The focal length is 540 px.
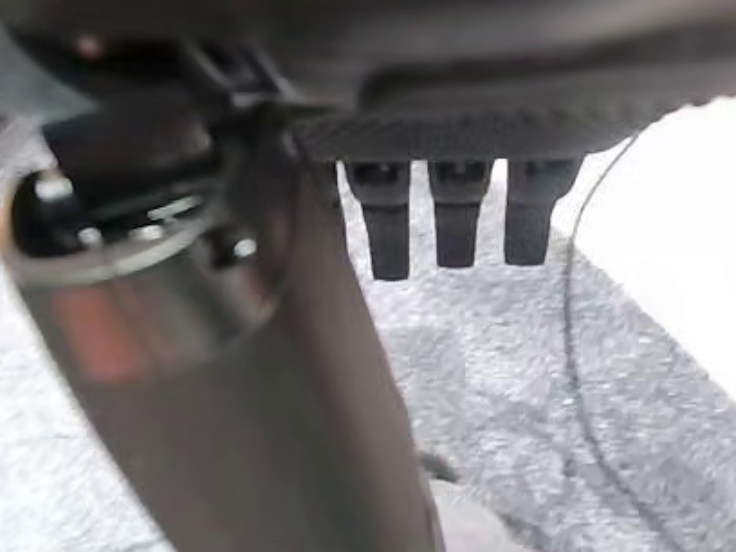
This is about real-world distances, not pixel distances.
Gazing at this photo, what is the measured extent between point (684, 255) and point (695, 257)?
0.012 meters

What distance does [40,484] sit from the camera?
1.814ft

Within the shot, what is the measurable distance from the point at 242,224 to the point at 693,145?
711 mm

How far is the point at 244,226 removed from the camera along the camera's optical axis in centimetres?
5.5

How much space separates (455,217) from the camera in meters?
0.145

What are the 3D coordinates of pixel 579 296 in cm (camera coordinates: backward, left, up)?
(-58.1, -23.0, -2.3)

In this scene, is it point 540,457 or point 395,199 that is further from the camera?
point 540,457

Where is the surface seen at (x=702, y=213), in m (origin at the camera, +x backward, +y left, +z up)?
(-0.600, -0.377, 0.070)

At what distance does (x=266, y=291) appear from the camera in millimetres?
57

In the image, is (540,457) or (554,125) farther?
(540,457)

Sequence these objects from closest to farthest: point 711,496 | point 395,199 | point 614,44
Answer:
point 614,44, point 395,199, point 711,496

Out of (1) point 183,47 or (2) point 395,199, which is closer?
(1) point 183,47

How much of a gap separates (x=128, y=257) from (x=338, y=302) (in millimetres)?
25

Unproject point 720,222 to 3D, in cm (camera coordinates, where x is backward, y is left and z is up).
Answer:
(-59.5, -39.5, 6.0)

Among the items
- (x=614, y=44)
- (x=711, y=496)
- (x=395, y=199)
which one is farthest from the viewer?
(x=711, y=496)

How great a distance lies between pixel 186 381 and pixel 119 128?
0.026m

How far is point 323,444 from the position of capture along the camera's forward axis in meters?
0.067

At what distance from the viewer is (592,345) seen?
1.846 feet

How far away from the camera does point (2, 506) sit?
1.799ft

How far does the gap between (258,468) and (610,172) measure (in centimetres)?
65.1

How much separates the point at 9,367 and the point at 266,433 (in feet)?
2.142

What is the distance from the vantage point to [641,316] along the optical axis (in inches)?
22.36

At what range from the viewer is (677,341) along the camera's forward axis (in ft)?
1.824
